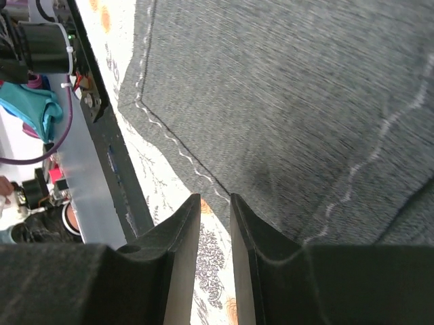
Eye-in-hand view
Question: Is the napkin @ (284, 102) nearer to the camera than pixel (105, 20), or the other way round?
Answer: The napkin @ (284, 102), I think.

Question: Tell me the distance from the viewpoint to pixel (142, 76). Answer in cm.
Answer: 22.5 cm.

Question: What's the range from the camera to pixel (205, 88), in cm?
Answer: About 17.2 cm from the camera.

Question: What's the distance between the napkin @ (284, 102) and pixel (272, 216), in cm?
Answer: approx 6.4 cm

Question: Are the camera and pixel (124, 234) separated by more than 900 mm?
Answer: nope

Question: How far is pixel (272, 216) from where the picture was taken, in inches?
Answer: It's roughly 6.0 in from the lens.

